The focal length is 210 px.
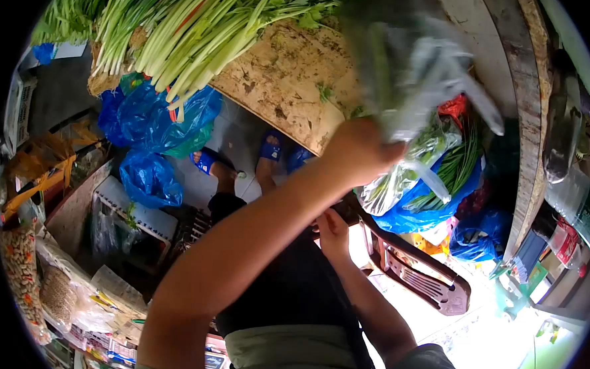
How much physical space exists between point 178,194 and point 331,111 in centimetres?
85.6

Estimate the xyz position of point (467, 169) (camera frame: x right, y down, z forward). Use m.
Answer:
(0.650, -0.056, 0.566)

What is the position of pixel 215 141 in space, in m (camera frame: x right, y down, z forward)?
(-0.408, -0.217, 0.979)

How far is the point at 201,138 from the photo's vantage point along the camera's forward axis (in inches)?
30.60

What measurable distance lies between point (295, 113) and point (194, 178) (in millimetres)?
789

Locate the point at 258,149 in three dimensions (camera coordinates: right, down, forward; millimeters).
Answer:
(-195, -184, 1061)

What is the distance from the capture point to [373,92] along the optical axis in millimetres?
253

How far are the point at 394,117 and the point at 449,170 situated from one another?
556 millimetres

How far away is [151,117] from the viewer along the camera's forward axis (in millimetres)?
532

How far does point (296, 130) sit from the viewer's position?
528mm

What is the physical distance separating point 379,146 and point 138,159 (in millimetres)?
920

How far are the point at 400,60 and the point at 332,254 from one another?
39.9 cm

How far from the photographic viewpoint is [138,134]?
0.676 m

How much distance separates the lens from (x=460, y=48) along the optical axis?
0.173m

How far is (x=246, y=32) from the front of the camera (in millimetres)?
327

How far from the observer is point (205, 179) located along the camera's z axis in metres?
1.027

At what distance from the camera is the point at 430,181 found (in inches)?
16.24
